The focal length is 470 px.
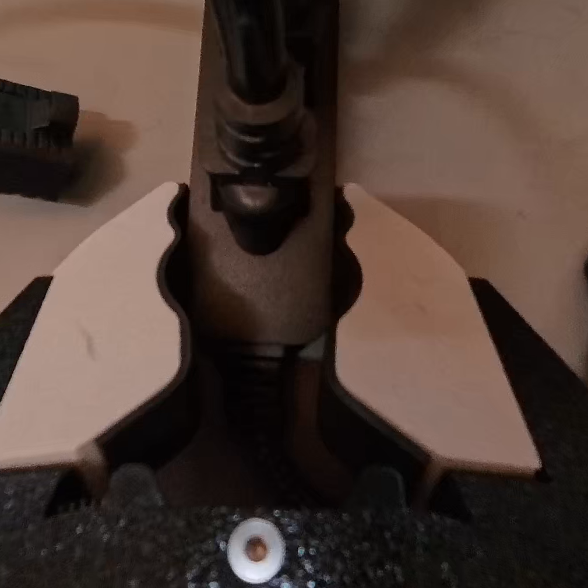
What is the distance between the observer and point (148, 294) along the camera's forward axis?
0.086 m

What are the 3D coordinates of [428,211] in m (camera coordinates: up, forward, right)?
(0.027, 0.147, 0.041)

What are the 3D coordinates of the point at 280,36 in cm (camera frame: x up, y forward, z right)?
(3.6, 5.9, -0.2)

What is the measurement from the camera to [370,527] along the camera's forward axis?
56 mm

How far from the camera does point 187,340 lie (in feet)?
0.259

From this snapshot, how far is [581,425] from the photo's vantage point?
0.073 metres

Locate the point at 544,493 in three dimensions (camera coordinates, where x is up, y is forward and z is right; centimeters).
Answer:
(-2.3, 6.5, 3.0)

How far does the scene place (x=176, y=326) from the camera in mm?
81

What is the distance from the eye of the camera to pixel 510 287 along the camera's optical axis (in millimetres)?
147

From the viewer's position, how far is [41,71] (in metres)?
0.141

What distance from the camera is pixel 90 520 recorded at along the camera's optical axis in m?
0.054

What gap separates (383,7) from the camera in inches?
5.90
